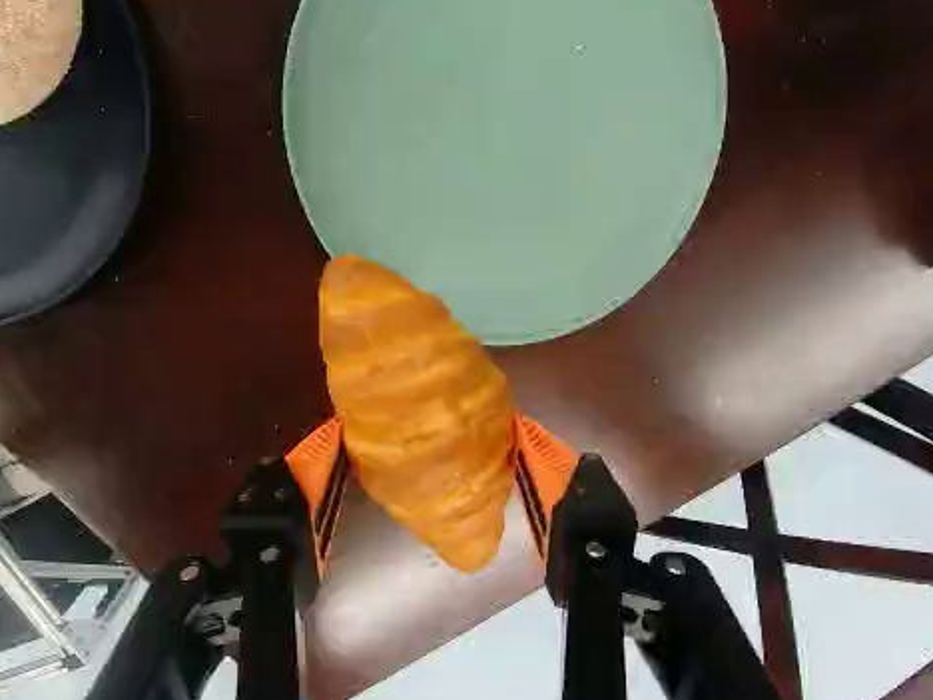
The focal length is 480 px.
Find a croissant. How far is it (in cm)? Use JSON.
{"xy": [421, 399], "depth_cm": 15.8}
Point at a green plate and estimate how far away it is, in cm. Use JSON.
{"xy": [505, 76], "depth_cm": 27.1}
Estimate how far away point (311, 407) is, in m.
0.328
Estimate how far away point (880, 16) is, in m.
0.292
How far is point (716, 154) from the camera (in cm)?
28.5
